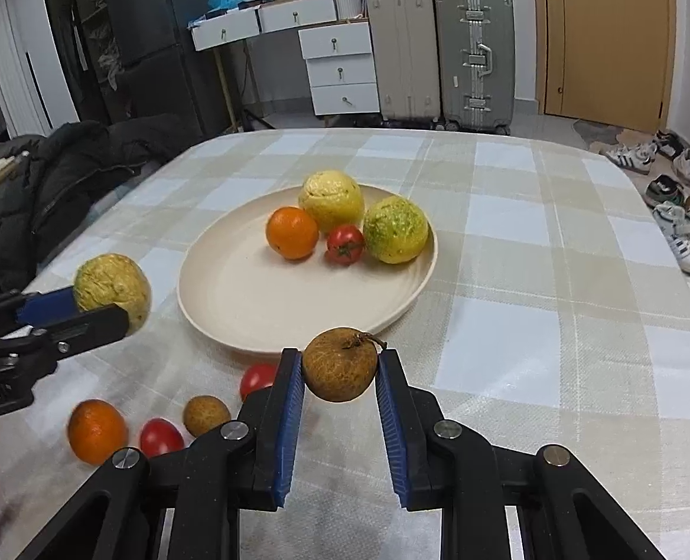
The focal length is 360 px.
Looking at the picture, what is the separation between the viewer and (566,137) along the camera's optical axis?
1509mm

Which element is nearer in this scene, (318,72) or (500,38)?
(500,38)

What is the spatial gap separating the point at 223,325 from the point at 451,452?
0.207 m

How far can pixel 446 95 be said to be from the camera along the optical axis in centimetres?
146.3

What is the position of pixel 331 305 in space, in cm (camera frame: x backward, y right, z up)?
(-24.9, -0.9, -1.7)

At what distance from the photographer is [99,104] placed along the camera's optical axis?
6.709 feet

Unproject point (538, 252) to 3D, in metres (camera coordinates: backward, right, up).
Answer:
(-0.266, 0.158, 0.022)

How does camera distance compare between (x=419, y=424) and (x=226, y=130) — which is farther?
(x=226, y=130)

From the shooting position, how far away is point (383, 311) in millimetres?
237

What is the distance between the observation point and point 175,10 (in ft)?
4.640

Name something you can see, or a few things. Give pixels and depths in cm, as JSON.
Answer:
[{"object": "tomato", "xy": [345, 245], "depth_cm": 26.0}, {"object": "dark jacket", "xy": [85, 184], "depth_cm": 64.0}, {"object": "small brown round fruit", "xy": [341, 364], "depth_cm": 10.8}]

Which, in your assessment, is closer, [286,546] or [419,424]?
[419,424]

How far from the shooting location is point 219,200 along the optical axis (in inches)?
15.65

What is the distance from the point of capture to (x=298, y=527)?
0.143m

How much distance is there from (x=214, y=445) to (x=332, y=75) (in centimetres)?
180.7

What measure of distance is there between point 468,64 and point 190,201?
4.704ft

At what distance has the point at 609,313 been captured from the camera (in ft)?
0.683

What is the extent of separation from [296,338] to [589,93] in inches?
89.51
